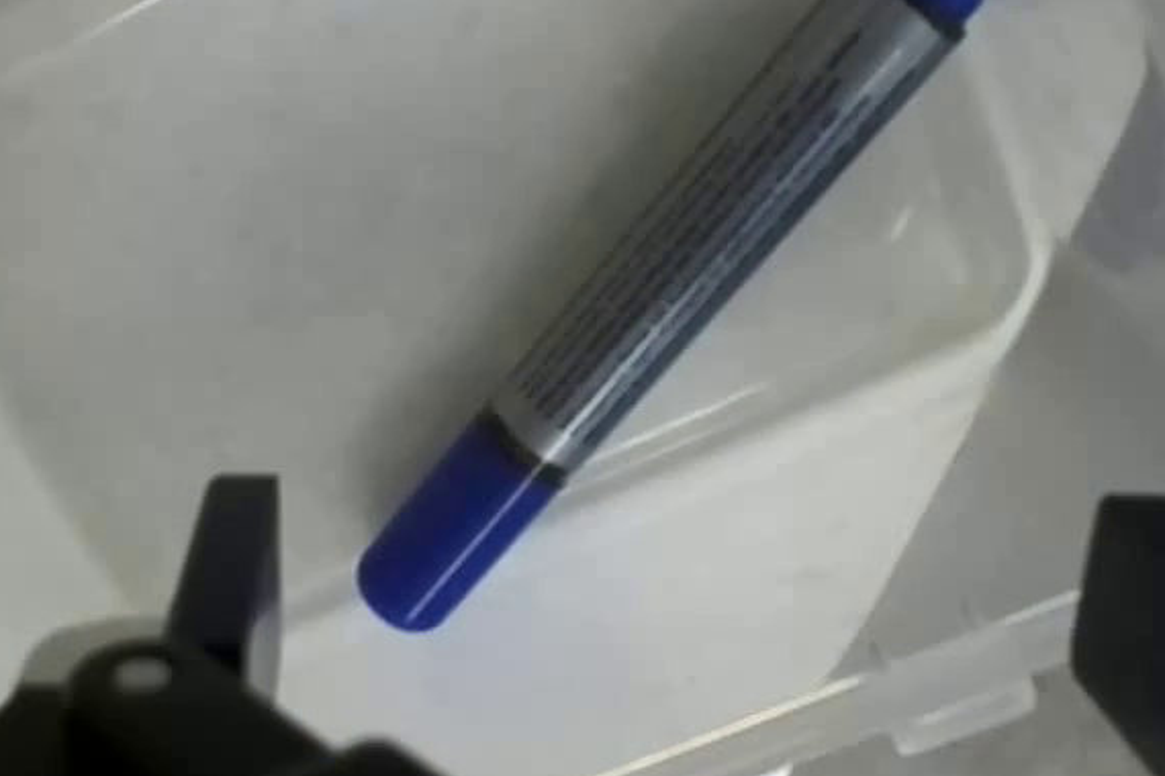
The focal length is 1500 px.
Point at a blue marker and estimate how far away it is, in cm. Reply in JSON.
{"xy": [867, 45], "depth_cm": 20.6}
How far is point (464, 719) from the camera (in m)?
0.27
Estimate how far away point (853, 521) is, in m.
0.25
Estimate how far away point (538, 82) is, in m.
0.23
